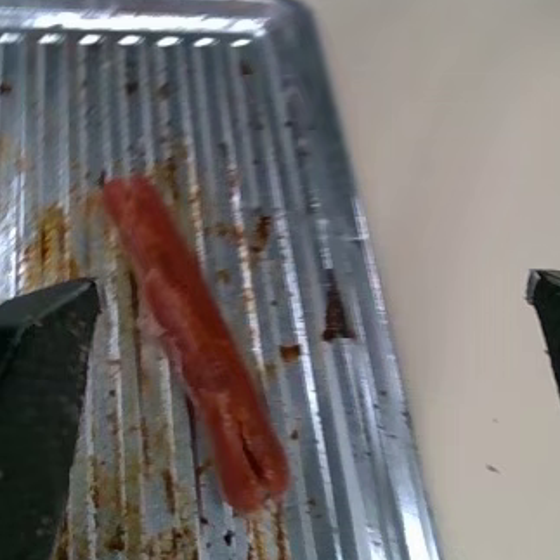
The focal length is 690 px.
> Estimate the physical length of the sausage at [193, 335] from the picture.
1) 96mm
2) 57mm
1
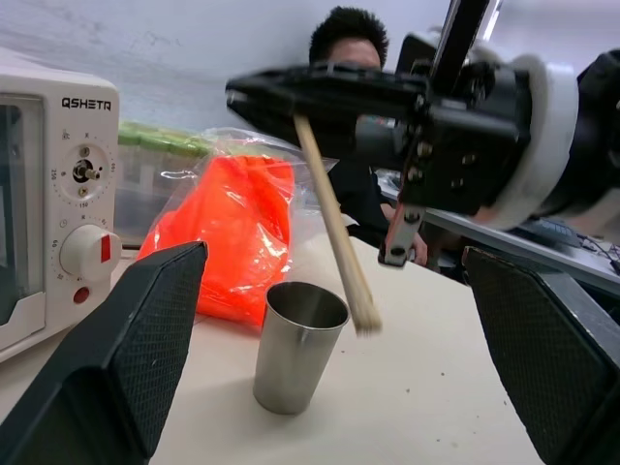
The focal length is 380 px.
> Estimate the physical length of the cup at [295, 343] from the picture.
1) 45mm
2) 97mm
2
